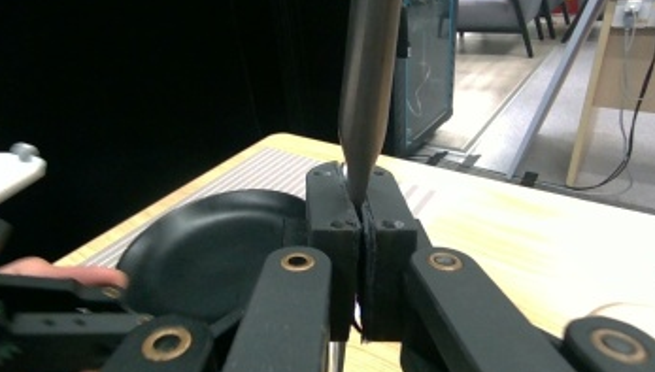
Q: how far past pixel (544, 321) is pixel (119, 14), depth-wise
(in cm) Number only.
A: 73.2
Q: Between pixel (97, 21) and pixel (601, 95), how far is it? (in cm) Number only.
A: 157.0
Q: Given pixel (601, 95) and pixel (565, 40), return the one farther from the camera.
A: pixel (565, 40)
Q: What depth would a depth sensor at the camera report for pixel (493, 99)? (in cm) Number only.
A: 243.0
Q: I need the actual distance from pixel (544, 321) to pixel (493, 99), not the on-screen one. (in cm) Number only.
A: 233.2
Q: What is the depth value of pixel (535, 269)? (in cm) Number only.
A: 37.9
